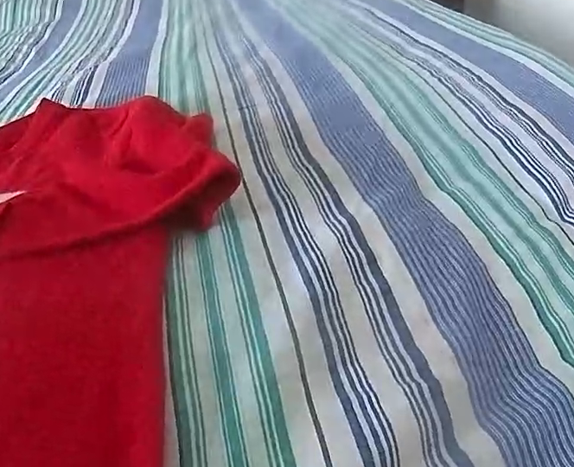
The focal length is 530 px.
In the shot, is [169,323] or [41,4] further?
[41,4]

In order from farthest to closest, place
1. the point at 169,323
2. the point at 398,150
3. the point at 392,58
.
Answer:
the point at 392,58 → the point at 398,150 → the point at 169,323

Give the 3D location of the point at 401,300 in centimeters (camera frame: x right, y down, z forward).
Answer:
(6.3, 3.5, 28.7)

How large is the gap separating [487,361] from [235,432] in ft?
0.425

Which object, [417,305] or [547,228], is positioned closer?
[417,305]

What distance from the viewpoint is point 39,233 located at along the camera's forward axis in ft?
1.135

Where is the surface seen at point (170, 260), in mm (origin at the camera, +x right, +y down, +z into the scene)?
(-71, 16, 325)

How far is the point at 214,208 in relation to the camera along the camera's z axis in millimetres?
357

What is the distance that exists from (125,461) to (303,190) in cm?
23.5

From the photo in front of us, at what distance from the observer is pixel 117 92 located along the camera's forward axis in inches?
22.62

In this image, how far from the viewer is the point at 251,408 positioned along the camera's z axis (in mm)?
231

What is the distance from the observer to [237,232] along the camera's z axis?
346 mm

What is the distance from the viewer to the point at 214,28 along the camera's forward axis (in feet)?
2.686

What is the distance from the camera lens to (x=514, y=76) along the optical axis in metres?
0.526

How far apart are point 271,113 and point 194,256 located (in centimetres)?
21.3

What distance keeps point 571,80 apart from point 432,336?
15.76 inches

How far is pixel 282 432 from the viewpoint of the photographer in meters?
0.220
